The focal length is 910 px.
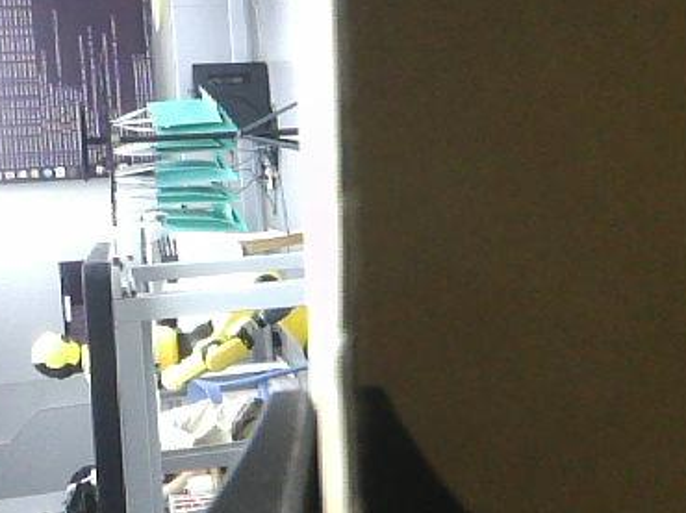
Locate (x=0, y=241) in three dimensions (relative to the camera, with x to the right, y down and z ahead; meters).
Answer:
(-1.713, -0.075, 4.570)

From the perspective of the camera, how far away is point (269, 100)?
4.52 meters

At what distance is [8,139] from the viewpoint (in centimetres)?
449.5

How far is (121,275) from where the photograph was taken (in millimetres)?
1535

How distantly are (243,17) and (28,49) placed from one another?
107.3 cm

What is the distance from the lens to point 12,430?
471.3 cm

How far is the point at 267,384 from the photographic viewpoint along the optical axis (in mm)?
3317

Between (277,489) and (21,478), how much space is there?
16.637ft

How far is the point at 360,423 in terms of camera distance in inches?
4.07

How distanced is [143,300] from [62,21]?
3.37 meters

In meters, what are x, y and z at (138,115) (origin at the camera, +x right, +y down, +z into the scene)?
(-0.723, -0.498, 3.200)

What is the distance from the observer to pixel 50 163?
14.923 ft

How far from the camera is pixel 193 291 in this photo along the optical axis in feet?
4.95

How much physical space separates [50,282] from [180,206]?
70.88 inches

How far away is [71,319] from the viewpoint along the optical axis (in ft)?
15.30

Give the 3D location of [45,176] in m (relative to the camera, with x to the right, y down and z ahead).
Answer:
(-1.489, -0.400, 4.553)
